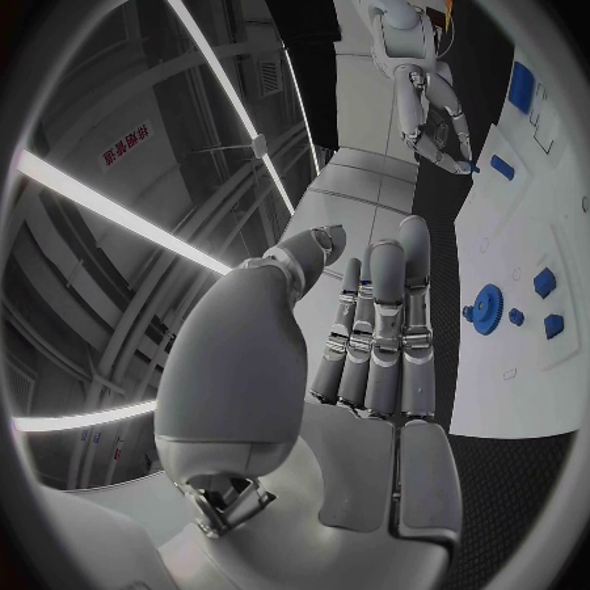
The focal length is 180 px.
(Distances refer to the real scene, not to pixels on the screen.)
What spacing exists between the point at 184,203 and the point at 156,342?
5.183 ft

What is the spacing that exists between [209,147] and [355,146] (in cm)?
193.9

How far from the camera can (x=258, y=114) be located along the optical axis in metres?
2.584

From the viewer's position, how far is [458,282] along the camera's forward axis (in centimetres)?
27.6

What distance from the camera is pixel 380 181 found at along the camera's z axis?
188.3cm

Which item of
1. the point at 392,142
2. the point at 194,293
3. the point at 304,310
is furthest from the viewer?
the point at 194,293

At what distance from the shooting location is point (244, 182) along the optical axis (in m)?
2.396

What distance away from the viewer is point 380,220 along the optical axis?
1.548 meters

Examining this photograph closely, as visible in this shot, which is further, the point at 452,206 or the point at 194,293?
the point at 194,293

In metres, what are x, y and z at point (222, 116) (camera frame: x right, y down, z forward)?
(-1.153, -2.233, 2.110)

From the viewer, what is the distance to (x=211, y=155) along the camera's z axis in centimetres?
208.8

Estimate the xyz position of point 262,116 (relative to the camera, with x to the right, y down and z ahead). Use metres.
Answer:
(-0.618, -2.660, 2.642)

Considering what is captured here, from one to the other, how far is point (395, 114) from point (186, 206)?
2571mm

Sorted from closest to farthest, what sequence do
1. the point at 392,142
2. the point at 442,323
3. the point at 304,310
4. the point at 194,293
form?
1. the point at 442,323
2. the point at 304,310
3. the point at 392,142
4. the point at 194,293

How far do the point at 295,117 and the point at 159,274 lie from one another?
3236 millimetres

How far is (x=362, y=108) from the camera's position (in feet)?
4.678

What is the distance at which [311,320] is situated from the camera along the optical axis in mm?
1149

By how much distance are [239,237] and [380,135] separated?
226.6cm

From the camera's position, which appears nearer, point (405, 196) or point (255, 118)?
point (405, 196)

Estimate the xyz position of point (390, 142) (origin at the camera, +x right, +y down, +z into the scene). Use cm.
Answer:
(109.1, -143.5, 159.9)

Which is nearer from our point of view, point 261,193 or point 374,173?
point 374,173

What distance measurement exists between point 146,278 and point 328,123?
2.596m

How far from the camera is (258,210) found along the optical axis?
8.731 feet
